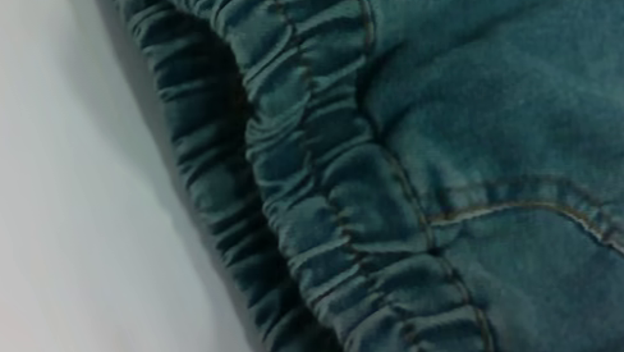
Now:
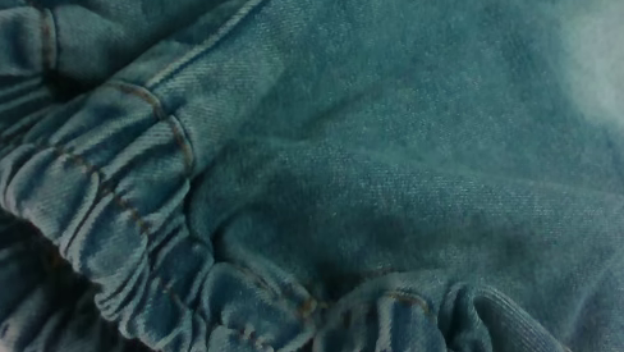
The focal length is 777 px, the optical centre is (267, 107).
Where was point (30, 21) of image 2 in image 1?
out of view
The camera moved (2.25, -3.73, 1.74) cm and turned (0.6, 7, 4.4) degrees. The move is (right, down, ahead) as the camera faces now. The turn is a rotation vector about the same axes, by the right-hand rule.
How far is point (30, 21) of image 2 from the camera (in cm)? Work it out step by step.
Match in image 1: out of view, so can't triangulate
Depth ~ 19.2 cm
